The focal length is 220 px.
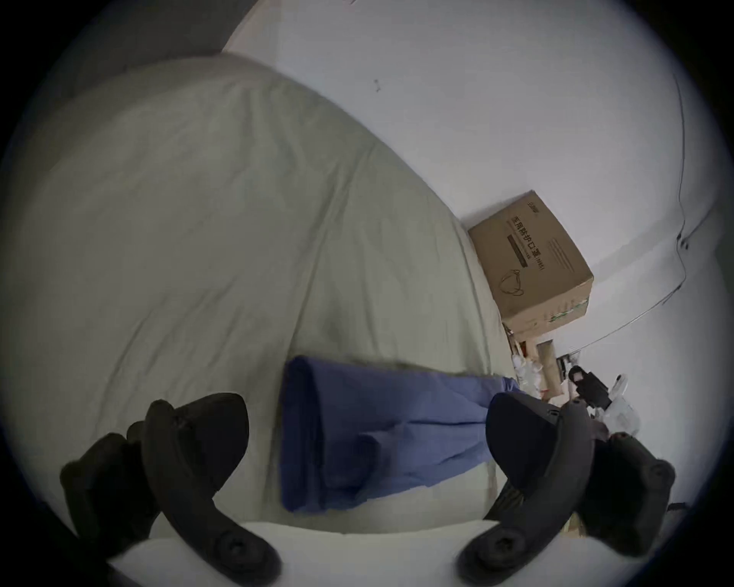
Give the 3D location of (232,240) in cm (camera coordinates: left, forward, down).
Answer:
(11.4, 15.7, -4.6)

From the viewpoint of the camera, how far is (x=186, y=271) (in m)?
0.120

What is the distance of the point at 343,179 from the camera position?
1.116 ft

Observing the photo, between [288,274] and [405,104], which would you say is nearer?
[288,274]

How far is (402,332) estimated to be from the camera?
0.875ft

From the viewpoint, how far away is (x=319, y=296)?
0.199m

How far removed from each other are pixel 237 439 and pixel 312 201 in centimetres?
26.0

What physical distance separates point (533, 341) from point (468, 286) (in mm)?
1376

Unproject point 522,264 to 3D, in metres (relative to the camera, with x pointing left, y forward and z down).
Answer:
(-0.748, 0.876, -0.145)

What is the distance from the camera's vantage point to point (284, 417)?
0.417 feet

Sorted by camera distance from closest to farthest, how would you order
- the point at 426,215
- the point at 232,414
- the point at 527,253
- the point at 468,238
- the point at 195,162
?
the point at 232,414
the point at 195,162
the point at 426,215
the point at 527,253
the point at 468,238

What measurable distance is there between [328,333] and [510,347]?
0.952 m

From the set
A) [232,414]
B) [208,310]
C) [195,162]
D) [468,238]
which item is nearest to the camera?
[232,414]

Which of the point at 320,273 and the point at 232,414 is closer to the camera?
the point at 232,414

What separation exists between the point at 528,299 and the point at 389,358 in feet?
2.973

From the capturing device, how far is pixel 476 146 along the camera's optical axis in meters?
0.755

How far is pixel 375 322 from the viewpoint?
23.8 cm

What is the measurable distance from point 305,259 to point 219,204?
101 millimetres

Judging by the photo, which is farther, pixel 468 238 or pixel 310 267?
pixel 468 238

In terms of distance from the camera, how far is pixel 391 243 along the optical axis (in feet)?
1.151

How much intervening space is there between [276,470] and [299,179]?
12.25 inches

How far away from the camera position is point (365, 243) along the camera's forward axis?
0.294 m

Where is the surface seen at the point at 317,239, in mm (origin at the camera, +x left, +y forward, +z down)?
(55, 230, -61)
